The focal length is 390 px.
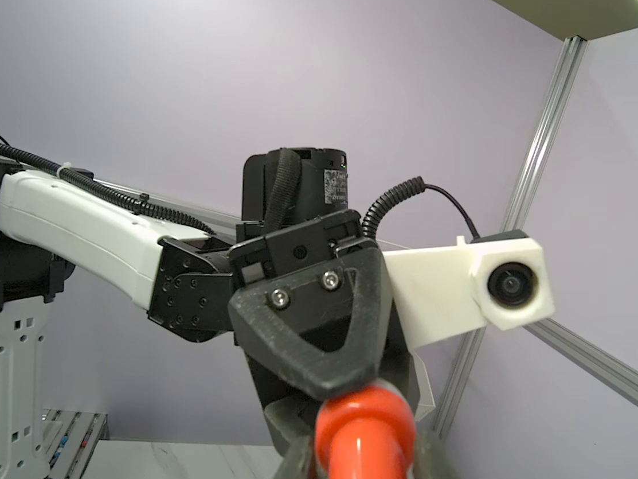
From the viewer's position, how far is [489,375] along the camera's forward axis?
0.829 meters

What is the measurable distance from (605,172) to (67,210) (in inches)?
31.37

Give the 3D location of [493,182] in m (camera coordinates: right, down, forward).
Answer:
(0.392, -0.118, 0.819)

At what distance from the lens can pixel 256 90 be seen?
2.256 feet

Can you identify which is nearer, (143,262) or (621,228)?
(143,262)

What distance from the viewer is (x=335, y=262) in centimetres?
16.6

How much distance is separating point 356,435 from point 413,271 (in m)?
0.108

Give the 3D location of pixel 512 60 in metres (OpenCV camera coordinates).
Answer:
(0.407, -0.348, 0.759)

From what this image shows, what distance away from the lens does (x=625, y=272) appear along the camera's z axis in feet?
1.913

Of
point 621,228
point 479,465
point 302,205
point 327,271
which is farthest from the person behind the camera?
point 479,465

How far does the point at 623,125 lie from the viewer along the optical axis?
24.93 inches

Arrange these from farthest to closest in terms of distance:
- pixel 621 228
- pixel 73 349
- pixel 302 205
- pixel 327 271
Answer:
pixel 73 349 → pixel 621 228 → pixel 302 205 → pixel 327 271

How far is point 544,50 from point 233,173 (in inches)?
27.10

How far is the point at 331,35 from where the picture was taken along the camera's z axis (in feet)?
2.255

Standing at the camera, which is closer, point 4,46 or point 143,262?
point 143,262

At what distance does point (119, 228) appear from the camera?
12.40 inches

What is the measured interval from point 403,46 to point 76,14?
0.531 metres

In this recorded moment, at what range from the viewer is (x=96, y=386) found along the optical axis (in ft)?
2.520

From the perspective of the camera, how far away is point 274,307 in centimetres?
15.5

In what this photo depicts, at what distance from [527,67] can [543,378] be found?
59.3cm

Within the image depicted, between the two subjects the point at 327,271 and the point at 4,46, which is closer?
the point at 327,271

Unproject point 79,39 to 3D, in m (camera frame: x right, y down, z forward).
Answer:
(-0.357, -0.283, 0.626)

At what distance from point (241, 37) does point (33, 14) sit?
0.291 m
